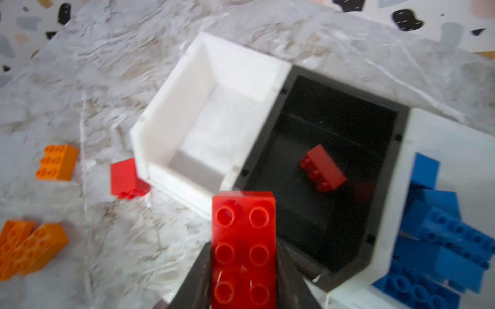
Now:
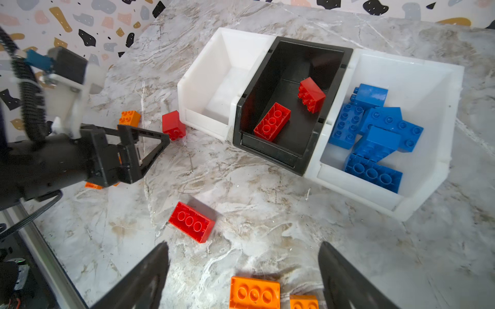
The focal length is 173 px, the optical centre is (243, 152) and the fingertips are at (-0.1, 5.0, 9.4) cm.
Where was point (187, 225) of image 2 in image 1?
out of view
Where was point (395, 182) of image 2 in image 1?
[452, 307]
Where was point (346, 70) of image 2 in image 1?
[403, 146]
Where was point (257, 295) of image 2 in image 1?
out of view
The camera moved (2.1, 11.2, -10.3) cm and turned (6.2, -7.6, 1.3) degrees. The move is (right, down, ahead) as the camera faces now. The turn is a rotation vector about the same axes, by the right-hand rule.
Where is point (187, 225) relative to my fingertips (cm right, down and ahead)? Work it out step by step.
In image 1: out of view, so can't triangulate
Estimated depth ≈ 26.1 cm
Right of the camera ≈ -8.5 cm
Down from the camera ≈ 10.3 cm
Offset = (right, down, depth) − fingertips = (-8.5, 10.3, 26.1) − (-0.1, 5.0, 9.4) = (-8.4, 5.3, 16.7) cm
If I closed now, would that point be between the fingertips? no
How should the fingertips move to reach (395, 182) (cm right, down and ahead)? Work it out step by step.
In image 1: (452, 307)
Lens distortion: small
Corrected for the turn = (452, 307) rotated by (-6.2, 7.6, -1.3) degrees = (562, 380)
Disparity in y = 380 − 182 = 198 px
Pixels from centre = 380 − 152 = 228 px
Depth = (focal length × move down − pixels from centre × move ahead) ÷ disparity = (173 × 11.2 − 228 × (-10.3)) ÷ 198 = (1937.6 − (-2348.4)) ÷ 198 = 4286 ÷ 198 = 21.6 cm
Right of the camera ≈ 19.0 cm
Down from the camera ≈ 3.4 cm
Offset = (right, down, depth) − fingertips = (19.0, 3.4, 21.6) − (-0.1, 5.0, 9.4) = (19.1, -1.6, 12.2) cm
If I closed now, would that point be between the fingertips? no
